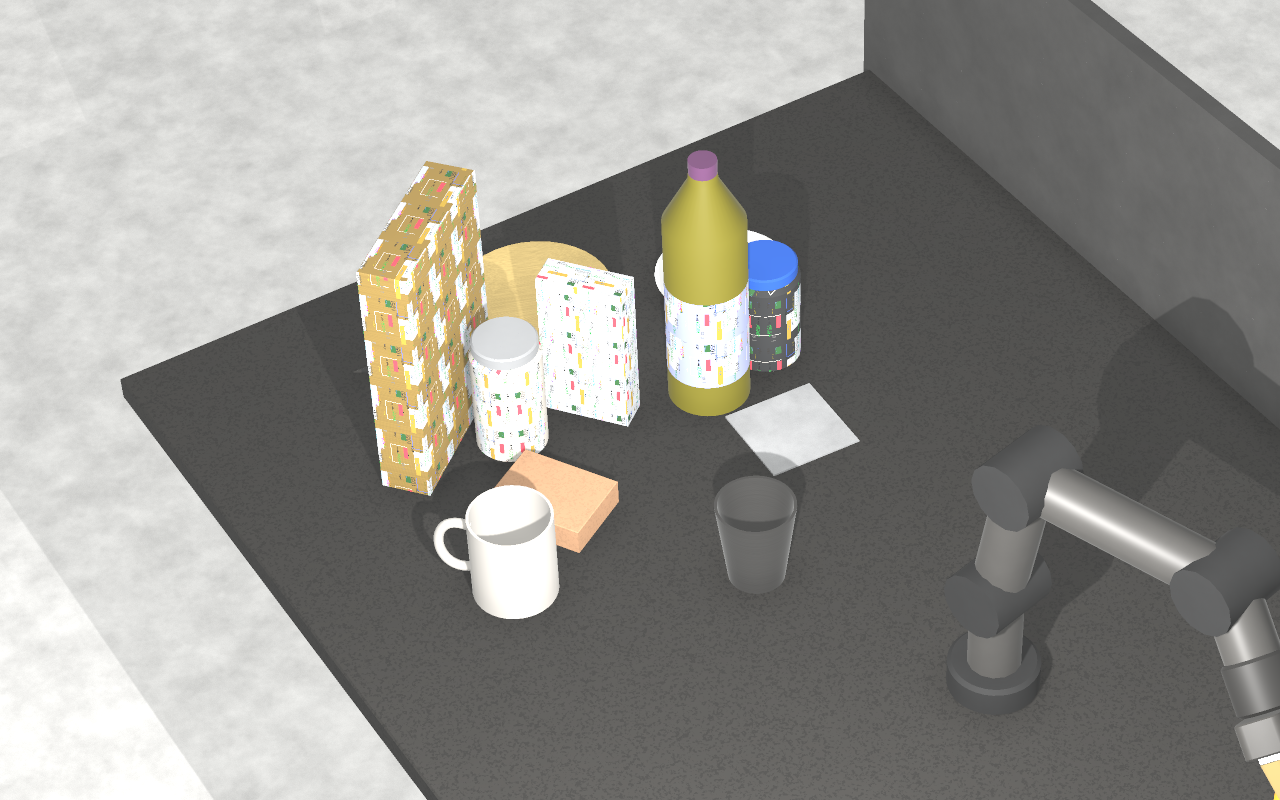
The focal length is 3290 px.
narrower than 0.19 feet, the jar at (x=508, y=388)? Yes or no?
no

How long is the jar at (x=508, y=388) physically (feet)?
0.5

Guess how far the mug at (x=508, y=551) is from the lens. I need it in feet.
10.5

